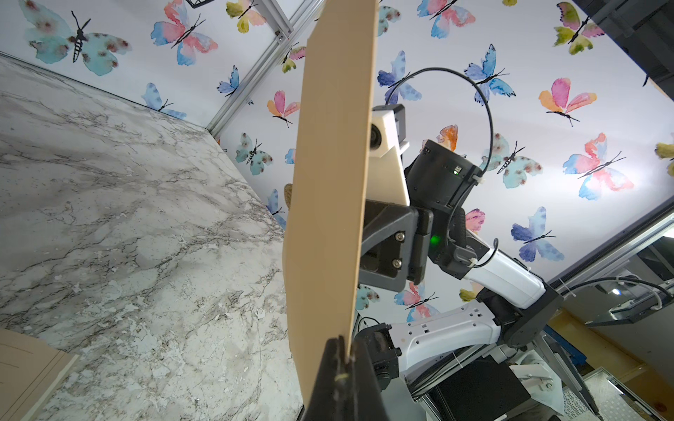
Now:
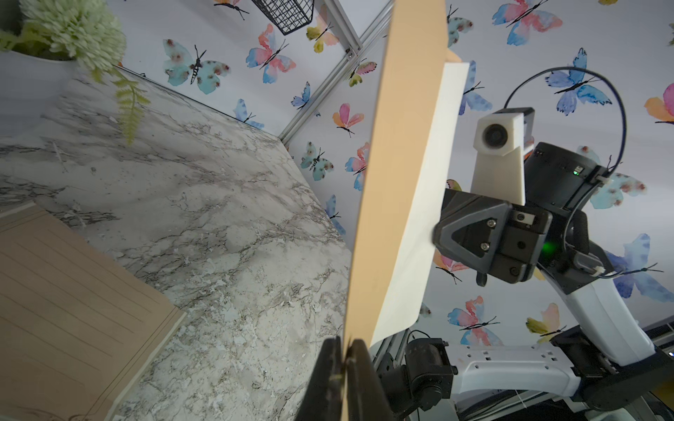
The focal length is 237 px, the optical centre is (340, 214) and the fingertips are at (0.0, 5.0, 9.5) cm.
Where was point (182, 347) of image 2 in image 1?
[72, 401]
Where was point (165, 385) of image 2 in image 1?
out of view
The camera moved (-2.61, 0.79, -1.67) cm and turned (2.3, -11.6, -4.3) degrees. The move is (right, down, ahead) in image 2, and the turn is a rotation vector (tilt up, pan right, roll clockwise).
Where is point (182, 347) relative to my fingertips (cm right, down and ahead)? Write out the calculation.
Match in image 1: (72, 401)
Lens distortion: small
Corrected for the turn = (72, 401) rotated by (-2.3, 11.6, 4.3) degrees = (146, 365)
Parallax in x = 146 - 182 = -36 px
Pixels from centre = 146 - 340 = -194 px
Depth = (focal length * move right - pixels from centre * move ahead) / parallax = (237 * (-2.61) - (-194) * (-1.67)) / (-36) = (-618.57 - 323.98) / (-36) = -942.55 / (-36) = 26.2 cm
Right of the camera ≈ -17.6 cm
Down from the camera ≈ 13.9 cm
Offset = (right, down, depth) - fingertips = (-17.6, 13.9, 26.2) - (0.0, 5.0, 9.5) = (-17.6, 8.9, 16.7) cm
Is that point where the fingertips would close? no
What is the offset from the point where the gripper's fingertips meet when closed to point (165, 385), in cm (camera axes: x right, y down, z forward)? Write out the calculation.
Match in image 1: out of view, so can't triangulate
Depth ≈ 24.1 cm
Right of the camera ≈ -17.9 cm
Down from the camera ≈ 16.4 cm
Offset = (right, down, depth) - fingertips = (-17.9, 16.4, 24.1) - (0.0, 5.0, 9.5) = (-17.9, 11.4, 14.6) cm
Is that point where the fingertips would close? no
